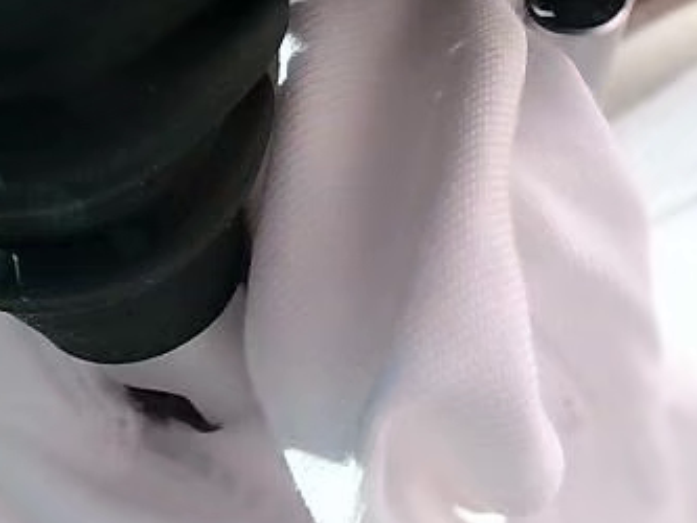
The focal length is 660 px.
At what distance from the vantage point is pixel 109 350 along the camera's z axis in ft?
0.246

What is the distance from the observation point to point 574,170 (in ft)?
0.403

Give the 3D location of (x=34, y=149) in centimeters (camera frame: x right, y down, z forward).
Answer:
(-2.7, -0.9, 5.7)

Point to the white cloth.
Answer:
[405,444]

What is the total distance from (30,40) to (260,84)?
0.080ft

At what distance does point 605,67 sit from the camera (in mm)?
125

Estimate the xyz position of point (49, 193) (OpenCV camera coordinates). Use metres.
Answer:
(-0.027, -0.006, 0.060)

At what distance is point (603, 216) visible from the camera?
0.128 meters

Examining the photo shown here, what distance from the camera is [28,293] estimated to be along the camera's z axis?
69 mm

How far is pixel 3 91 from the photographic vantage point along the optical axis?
0.055 m

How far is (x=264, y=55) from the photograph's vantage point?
67mm

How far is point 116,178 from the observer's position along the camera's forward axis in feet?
0.199
